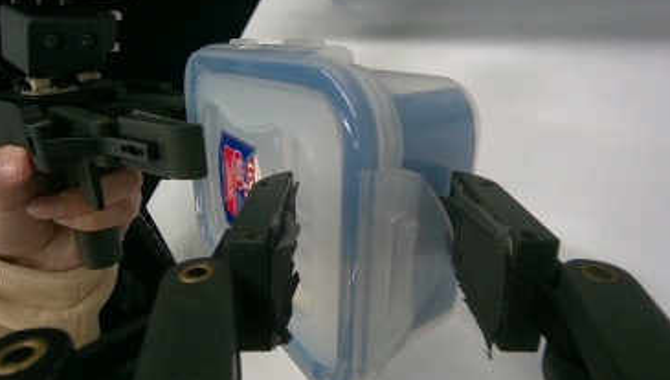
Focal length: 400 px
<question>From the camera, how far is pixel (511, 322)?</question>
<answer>Looks like 7.1 cm.</answer>
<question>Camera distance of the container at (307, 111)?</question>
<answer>Looks like 8.6 cm.</answer>
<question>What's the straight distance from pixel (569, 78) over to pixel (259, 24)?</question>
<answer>Somewhere around 37.2 cm.</answer>
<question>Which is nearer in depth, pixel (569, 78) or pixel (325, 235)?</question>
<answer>Pixel (325, 235) is closer.</answer>
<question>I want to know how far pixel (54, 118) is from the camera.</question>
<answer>It's 18.1 cm away.</answer>
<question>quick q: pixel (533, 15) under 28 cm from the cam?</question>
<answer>yes</answer>
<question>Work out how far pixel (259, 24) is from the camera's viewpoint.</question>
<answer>Estimated at 46.1 cm.</answer>
